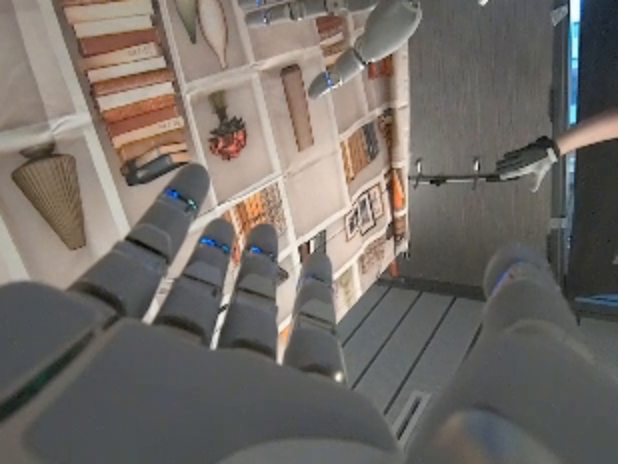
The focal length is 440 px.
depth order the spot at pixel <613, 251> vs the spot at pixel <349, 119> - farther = spot at pixel <613, 251>
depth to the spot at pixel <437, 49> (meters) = 2.24
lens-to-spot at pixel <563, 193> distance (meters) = 2.15
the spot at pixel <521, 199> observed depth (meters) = 2.29
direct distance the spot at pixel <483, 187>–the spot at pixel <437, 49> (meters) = 0.71
